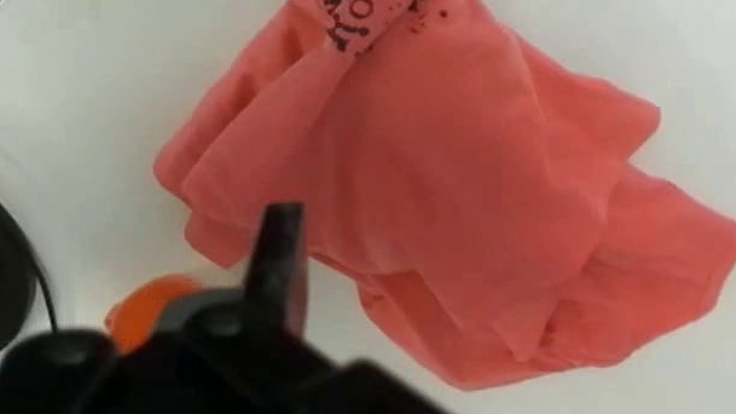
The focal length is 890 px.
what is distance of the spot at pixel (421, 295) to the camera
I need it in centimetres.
about 53.0 cm

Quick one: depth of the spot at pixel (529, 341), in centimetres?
about 53.0 cm

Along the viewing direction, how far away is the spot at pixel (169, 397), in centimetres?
about 11.5 cm

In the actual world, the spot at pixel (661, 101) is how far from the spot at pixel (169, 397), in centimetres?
about 44.5 cm

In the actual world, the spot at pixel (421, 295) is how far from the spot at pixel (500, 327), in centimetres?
about 4.9 cm

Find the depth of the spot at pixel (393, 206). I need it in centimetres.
about 46.8 cm

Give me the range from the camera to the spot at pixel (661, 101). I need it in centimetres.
about 50.6 cm

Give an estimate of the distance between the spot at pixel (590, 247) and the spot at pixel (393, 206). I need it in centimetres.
about 10.9 cm

